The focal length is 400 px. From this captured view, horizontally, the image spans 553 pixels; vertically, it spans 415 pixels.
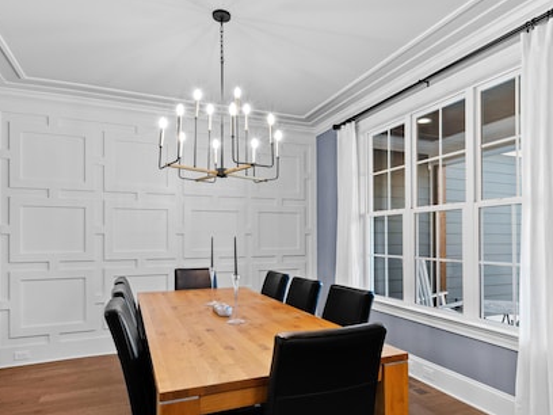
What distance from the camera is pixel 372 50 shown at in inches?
129

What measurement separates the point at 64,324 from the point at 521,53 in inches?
182

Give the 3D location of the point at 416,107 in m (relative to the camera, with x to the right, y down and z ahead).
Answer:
(1.27, -0.89, 3.61)

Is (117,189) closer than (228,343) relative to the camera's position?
No

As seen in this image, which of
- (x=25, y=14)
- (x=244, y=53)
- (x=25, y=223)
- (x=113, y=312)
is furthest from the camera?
(x=25, y=223)

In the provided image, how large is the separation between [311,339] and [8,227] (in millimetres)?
3898

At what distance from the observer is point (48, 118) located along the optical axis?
4242mm

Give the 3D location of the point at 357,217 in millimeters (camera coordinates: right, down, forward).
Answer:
(879, 117, 4320)

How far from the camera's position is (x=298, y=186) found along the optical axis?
5254 mm

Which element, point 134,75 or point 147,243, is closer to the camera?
point 134,75

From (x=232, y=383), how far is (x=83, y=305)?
11.3 feet

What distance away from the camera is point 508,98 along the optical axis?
9.44ft

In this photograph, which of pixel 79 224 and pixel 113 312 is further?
pixel 79 224

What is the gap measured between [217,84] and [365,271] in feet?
7.95

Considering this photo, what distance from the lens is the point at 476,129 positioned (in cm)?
303

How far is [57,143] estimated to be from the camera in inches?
168

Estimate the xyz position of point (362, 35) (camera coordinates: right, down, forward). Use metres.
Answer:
(0.65, -1.27, 3.05)

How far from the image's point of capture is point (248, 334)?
6.73 ft

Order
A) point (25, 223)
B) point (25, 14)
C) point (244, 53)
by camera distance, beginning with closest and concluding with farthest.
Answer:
point (25, 14)
point (244, 53)
point (25, 223)

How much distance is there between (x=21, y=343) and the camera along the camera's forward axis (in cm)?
403

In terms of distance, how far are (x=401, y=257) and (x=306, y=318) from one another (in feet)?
5.63

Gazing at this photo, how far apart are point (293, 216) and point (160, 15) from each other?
2.96 m

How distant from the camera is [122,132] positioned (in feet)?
14.7
